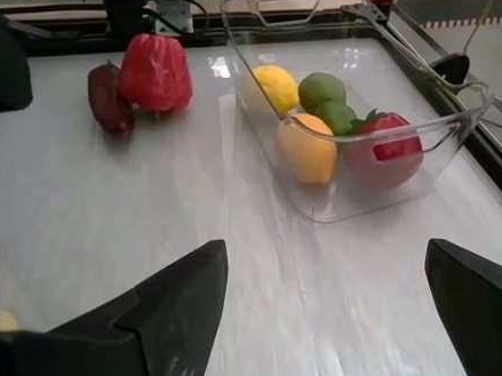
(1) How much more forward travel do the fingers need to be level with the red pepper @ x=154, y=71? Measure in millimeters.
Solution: 296 millimeters
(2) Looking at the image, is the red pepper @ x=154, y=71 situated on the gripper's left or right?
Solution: Left
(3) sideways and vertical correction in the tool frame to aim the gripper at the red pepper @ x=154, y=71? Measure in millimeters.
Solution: 147 millimeters left / 41 millimeters up
